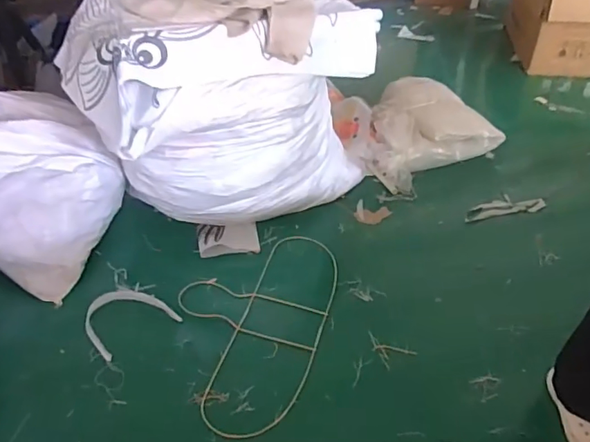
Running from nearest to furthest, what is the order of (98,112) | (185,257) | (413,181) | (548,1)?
(98,112) → (185,257) → (413,181) → (548,1)

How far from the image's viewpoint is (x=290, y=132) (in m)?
1.587

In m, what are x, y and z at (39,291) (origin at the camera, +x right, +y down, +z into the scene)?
(-0.846, 0.235, 1.656)

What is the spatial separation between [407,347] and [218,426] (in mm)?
575

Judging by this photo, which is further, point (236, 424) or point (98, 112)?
point (98, 112)

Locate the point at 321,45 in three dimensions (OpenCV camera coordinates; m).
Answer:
(0.078, -0.524, 1.527)

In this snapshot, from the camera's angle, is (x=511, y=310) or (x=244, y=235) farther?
(x=244, y=235)

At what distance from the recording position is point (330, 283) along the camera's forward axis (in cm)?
166.0

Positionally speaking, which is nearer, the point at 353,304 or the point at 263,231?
the point at 353,304

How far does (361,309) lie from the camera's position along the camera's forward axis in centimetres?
154.7

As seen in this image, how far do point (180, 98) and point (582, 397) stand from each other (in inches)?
50.46

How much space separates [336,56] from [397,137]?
58.6 centimetres

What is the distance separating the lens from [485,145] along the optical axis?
6.896 ft

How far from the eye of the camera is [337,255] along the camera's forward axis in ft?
5.854

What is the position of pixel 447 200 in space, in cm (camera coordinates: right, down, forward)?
(58.3, -7.8, 198.2)

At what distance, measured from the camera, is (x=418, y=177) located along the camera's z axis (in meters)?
2.068

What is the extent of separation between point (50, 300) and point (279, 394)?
836 mm

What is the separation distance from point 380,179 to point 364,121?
288 mm

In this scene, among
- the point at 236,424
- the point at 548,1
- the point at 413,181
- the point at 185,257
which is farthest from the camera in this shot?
the point at 548,1

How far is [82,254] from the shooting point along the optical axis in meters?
1.729

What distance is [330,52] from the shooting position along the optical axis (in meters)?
1.545

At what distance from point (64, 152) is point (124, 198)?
300 mm

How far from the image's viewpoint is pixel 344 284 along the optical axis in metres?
1.631
